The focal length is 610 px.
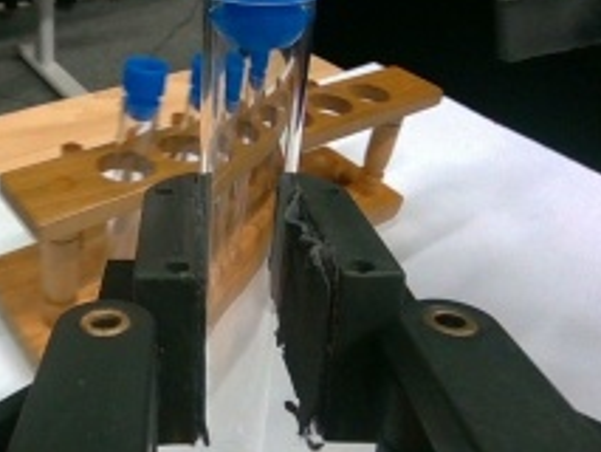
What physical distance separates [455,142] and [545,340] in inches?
7.80

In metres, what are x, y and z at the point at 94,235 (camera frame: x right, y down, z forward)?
(-0.104, 0.005, 0.298)

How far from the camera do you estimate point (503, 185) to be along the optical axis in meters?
0.459

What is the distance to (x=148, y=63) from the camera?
0.711ft

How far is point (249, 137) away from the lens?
7.4 centimetres

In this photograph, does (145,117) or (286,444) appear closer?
(145,117)

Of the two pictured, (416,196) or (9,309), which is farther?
(416,196)

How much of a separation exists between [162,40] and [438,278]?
6.390 ft

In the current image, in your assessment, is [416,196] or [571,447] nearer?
[571,447]

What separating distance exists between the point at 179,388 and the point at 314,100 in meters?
0.249

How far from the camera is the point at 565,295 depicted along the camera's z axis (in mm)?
375

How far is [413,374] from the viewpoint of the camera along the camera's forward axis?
64 millimetres

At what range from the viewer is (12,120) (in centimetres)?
42.8

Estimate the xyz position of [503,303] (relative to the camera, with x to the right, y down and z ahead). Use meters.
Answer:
(0.106, 0.041, 0.356)

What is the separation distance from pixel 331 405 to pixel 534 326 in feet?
0.976

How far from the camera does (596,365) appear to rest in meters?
0.334

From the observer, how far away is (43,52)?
168.5cm
